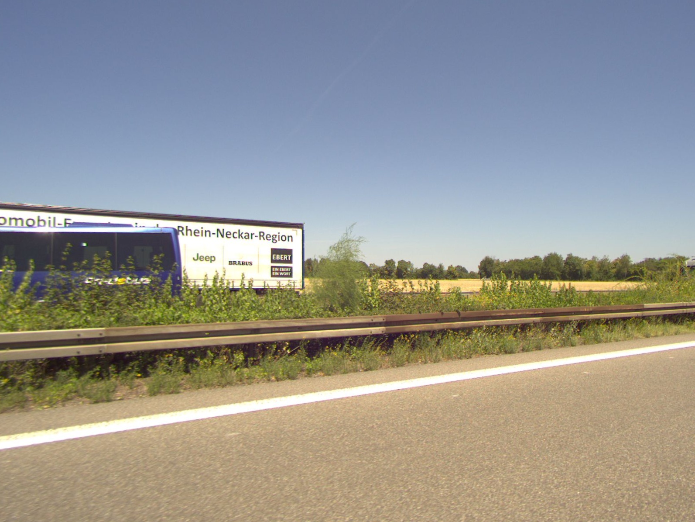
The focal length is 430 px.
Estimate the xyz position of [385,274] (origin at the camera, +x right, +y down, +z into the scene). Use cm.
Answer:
(77, 25, 866)

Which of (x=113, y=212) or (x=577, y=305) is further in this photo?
(x=113, y=212)

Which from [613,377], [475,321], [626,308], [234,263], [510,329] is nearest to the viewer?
[613,377]

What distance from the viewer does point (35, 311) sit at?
565 cm

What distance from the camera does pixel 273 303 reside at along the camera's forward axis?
20.7ft

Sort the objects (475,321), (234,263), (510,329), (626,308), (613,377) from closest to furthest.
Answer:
(613,377)
(475,321)
(510,329)
(626,308)
(234,263)

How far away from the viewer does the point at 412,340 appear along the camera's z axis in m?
8.53

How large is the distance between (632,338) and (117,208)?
55.9ft

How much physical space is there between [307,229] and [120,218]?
25.7 ft

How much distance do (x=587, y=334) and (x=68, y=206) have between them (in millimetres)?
17027

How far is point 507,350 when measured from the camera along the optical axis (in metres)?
7.51

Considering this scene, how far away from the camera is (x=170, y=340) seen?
552cm

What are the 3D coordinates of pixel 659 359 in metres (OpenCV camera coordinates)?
(5.14, 1.56, 6.97)

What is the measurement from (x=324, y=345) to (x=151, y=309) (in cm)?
326

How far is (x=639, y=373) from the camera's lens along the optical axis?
6125 millimetres

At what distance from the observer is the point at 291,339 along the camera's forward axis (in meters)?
6.95

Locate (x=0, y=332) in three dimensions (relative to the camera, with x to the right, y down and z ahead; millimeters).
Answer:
(-3675, 724, 4610)

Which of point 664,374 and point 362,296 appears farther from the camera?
point 362,296

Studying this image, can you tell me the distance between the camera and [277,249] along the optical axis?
19.7m

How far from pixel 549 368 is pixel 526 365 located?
0.33 m

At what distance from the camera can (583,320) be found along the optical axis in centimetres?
1035

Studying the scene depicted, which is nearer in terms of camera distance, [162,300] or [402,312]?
[162,300]

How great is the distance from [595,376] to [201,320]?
5.50 meters
